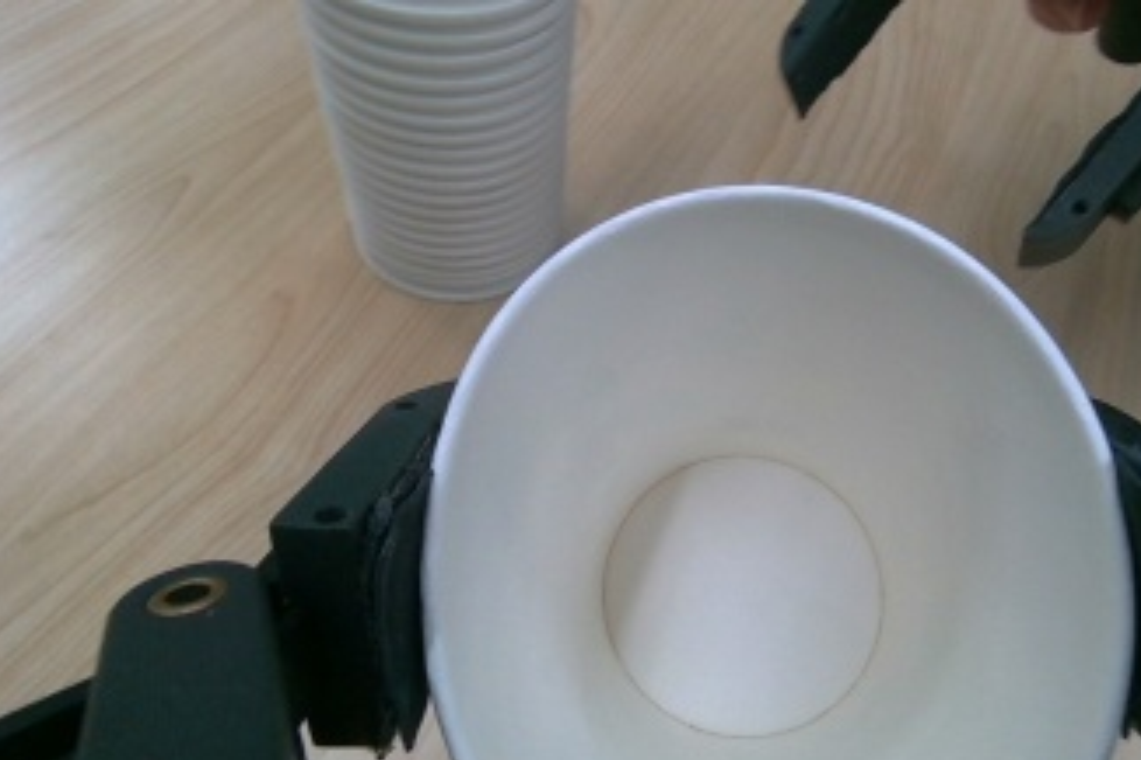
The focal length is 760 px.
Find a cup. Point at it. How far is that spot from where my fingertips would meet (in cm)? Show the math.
Where the fingertips would meet: pixel (726, 471), depth: about 11.4 cm
Cup: pixel (761, 527), depth: about 11.3 cm
Forward = object depth - fingertip depth = 11.3 - 11.4 = -0.1 cm
Right of the fingertips: about 0.5 cm
Down from the fingertips: about 0.8 cm
Total distance = sqrt(forward^2 + right^2 + down^2) = sqrt((-0.1)^2 + 0.5^2 + 0.8^2) = 0.9 cm
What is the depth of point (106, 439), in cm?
21.2
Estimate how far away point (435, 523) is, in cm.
7.4
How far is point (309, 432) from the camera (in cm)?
22.2
